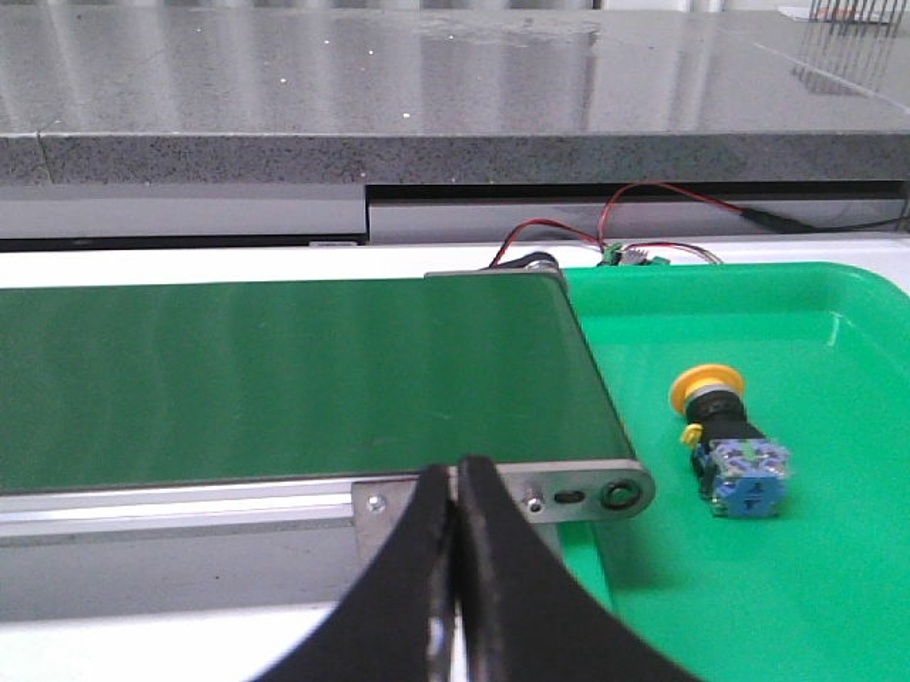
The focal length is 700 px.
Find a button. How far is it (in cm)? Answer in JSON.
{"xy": [728, 438], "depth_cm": 33.7}
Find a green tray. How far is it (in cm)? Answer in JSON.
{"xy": [839, 597], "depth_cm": 29.5}
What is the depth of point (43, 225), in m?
0.543
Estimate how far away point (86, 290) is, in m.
0.367
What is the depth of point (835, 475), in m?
0.357
